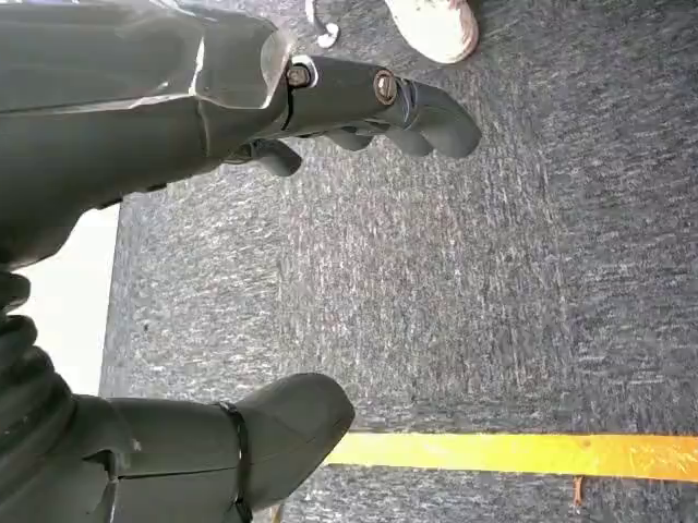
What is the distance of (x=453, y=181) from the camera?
686mm

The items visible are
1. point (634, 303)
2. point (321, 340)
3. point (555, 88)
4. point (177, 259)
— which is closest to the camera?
point (634, 303)

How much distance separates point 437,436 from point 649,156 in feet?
1.43

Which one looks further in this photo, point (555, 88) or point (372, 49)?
point (372, 49)

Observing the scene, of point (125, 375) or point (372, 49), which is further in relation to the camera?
point (125, 375)

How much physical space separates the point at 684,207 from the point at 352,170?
1.579ft

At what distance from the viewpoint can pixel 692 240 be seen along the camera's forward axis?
0.50 m

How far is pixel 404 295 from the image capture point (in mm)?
697

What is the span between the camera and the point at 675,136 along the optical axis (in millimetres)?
524

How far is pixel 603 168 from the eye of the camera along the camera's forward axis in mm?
564

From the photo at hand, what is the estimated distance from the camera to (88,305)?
1160 mm

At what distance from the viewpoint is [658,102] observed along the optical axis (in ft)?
1.78

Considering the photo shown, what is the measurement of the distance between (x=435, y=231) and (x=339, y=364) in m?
0.26

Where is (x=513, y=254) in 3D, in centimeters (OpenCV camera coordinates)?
(21.6, -0.9, 61.1)

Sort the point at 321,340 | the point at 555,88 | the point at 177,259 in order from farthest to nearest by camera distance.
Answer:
the point at 177,259 → the point at 321,340 → the point at 555,88

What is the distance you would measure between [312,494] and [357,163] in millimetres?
541

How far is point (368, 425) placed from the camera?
2.266ft

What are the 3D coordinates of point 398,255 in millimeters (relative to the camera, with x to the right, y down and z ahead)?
(76, -9, 716)

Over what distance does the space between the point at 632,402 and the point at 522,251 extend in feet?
0.70

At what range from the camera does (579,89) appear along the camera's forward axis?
0.60m

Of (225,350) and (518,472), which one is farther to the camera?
(225,350)

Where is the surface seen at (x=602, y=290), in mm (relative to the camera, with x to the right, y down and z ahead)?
(297, 34, 539)

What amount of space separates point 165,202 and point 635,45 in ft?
3.22
